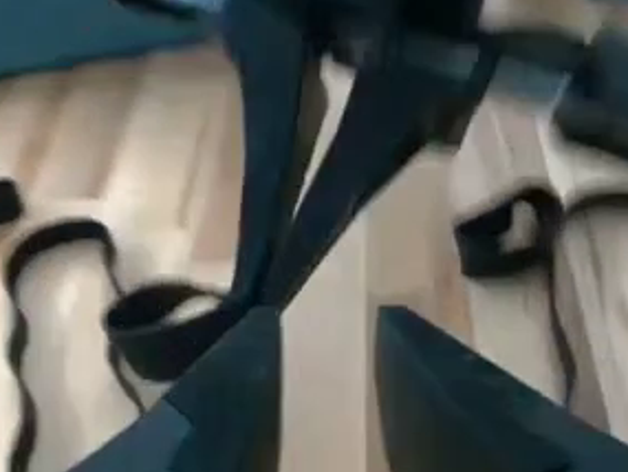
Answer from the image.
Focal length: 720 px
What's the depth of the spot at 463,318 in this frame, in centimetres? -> 30.0
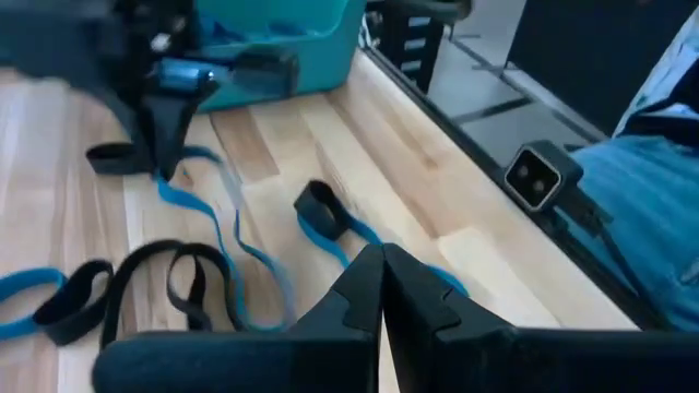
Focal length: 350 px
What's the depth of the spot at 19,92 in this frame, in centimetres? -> 39.2
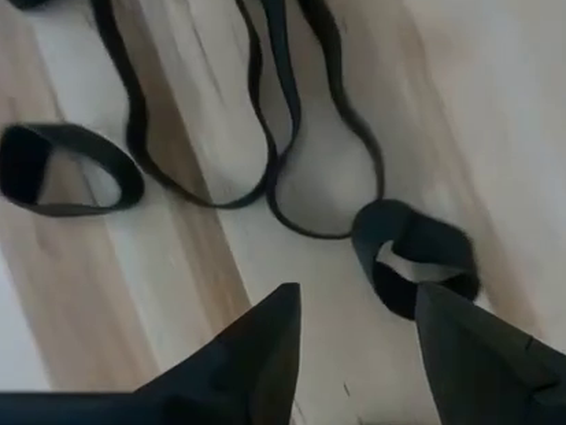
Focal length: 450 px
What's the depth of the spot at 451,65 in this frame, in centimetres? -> 16.9
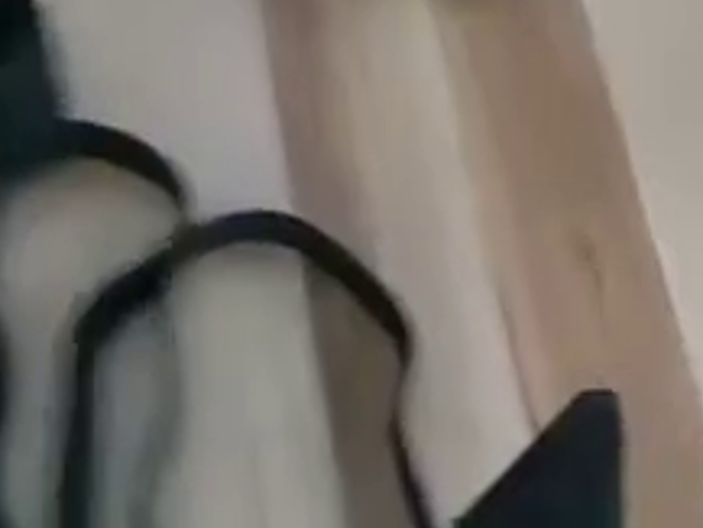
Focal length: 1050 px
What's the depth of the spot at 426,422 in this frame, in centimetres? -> 23.7
